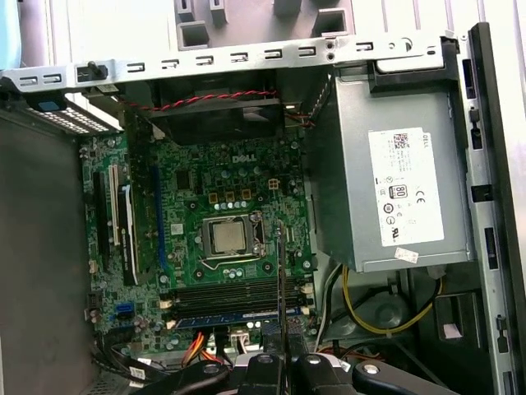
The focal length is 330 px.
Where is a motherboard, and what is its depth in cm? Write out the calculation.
Position in the image: (191, 224)
Opposite edges: (87, 235), (308, 227)
Size in pixels = √((308 - 87)² + (235 - 227)²) = 221 px
Actual size ≈ 24.2 cm
Depth = focal length · actual size / size in pixels = 330 · 24.2 / 221 = 36.1 cm
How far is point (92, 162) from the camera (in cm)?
35.9
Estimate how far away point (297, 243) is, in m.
0.358
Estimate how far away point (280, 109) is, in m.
0.253
